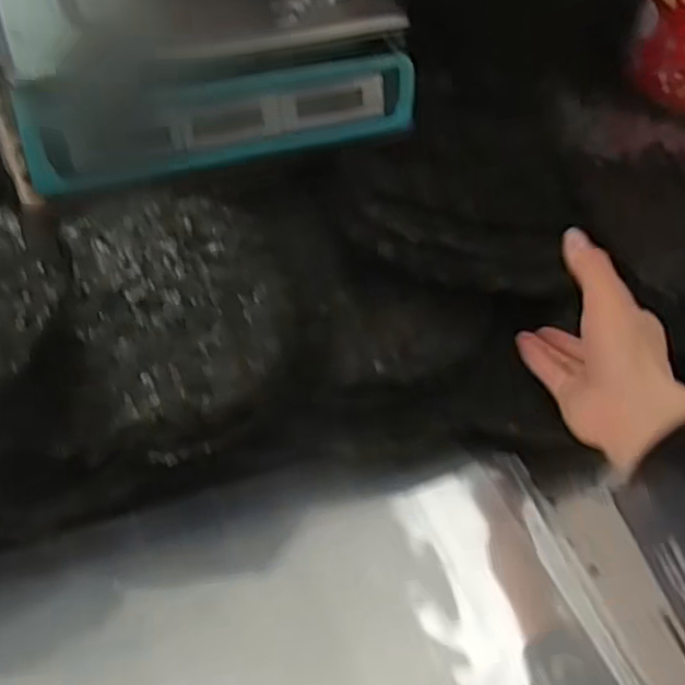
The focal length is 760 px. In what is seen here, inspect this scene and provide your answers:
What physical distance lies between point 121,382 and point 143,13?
355 millimetres

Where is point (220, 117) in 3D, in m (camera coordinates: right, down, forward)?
(-0.100, -0.184, 0.617)

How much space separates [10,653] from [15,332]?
19.1cm

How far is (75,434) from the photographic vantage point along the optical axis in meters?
0.411

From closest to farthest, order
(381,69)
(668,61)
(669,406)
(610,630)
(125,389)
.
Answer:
(669,406), (125,389), (610,630), (381,69), (668,61)

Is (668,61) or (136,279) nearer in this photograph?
(136,279)

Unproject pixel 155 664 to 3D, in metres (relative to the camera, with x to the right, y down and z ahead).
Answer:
(-0.107, 0.184, 0.437)

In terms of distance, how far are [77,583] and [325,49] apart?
1.472 feet

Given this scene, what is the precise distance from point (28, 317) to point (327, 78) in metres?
0.354

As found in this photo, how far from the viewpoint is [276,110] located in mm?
626

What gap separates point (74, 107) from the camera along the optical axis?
0.576 m

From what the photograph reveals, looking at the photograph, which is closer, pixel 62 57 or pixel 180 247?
pixel 180 247

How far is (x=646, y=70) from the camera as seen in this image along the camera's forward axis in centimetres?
86.6

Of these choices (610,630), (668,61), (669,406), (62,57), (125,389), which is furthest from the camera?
(668,61)

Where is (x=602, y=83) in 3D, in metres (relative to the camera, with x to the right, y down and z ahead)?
(0.305, -0.304, 0.902)

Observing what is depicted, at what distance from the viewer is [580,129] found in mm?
828

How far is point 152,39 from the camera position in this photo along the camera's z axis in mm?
607

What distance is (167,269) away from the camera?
491 mm

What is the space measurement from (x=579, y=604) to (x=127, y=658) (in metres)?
0.270

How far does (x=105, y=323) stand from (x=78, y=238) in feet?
0.263

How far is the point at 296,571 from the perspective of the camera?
469 millimetres

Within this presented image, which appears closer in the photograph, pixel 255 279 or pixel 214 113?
pixel 255 279

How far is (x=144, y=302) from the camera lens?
473 mm
